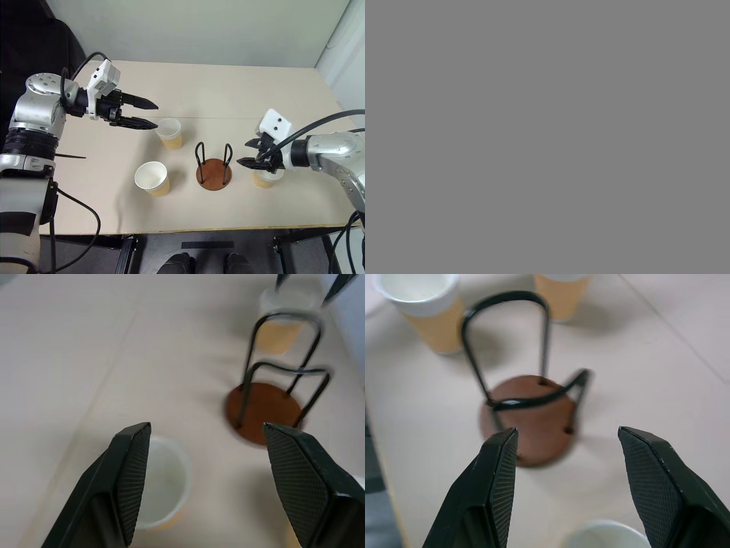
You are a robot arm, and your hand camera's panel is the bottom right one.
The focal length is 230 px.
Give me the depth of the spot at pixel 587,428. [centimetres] Approximately 25.1 centimetres.
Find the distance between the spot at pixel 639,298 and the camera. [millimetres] That's 344 millimetres.
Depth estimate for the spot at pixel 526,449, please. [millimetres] 236 millimetres or so.
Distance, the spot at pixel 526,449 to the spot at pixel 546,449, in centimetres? They're about 2.1 centimetres apart.
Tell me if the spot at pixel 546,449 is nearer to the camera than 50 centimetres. Yes.
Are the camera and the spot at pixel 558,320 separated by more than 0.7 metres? No.
